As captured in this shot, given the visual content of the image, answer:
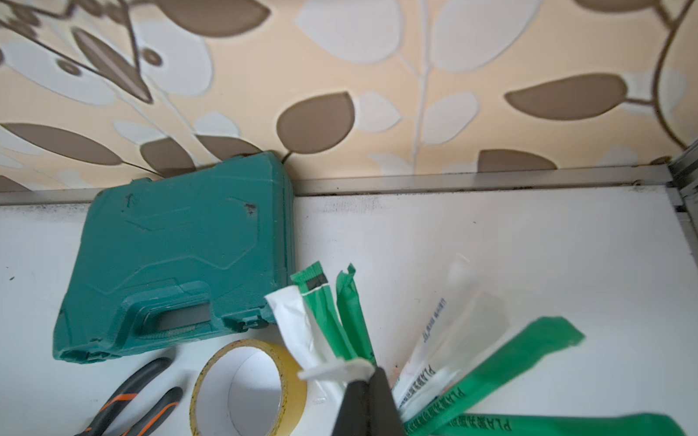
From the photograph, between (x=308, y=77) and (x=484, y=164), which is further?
(x=484, y=164)

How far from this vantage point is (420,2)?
0.692 ft

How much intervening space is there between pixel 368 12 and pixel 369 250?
0.710ft

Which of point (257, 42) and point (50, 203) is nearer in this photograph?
point (257, 42)

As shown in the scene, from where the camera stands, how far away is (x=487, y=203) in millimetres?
336

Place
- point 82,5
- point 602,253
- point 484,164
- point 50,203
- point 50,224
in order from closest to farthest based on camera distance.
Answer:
point 82,5, point 602,253, point 484,164, point 50,224, point 50,203

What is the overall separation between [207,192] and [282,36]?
7.41 inches

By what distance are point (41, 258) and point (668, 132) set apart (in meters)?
0.786

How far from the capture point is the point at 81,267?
34.2 cm

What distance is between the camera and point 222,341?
33.2 centimetres

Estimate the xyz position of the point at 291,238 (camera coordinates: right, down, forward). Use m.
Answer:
(-0.064, 0.022, 0.337)

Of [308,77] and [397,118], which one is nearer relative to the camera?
[308,77]

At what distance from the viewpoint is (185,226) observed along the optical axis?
0.335m

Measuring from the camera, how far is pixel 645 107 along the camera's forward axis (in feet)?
0.854

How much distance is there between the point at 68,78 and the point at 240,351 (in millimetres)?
297

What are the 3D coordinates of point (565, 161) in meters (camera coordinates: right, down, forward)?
(0.255, -0.062, 0.331)

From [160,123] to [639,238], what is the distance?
1.729 ft

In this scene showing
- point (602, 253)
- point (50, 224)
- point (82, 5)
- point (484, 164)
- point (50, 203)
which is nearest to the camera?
point (82, 5)

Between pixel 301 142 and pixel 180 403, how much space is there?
291 mm

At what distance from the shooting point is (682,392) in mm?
232

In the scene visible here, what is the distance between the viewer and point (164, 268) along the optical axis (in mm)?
319

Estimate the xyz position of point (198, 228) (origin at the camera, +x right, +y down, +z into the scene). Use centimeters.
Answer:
(-16.3, 1.1, 33.1)

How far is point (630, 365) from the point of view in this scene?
0.247 meters
